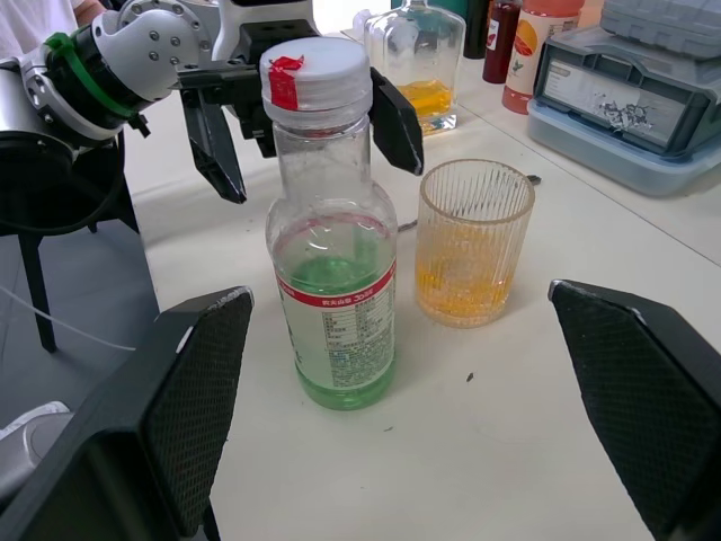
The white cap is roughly 1.4 inches across.
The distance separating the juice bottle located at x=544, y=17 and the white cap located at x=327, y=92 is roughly 16.9 inches.
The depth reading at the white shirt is 34.0 inches.
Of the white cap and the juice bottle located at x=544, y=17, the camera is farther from the juice bottle.
